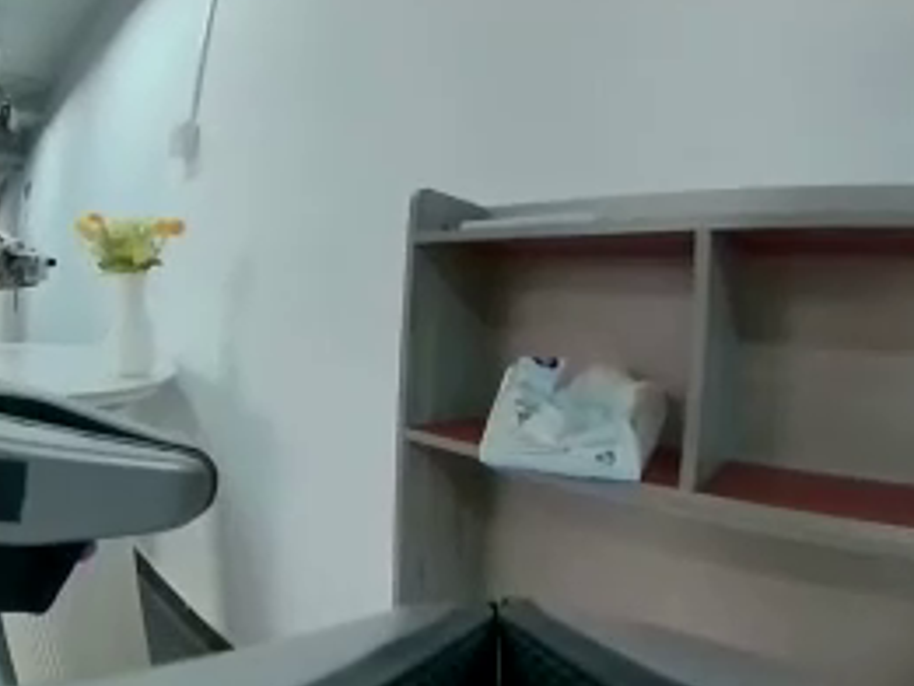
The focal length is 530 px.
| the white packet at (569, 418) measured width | 5.6in. |
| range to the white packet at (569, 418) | 17.9in. |
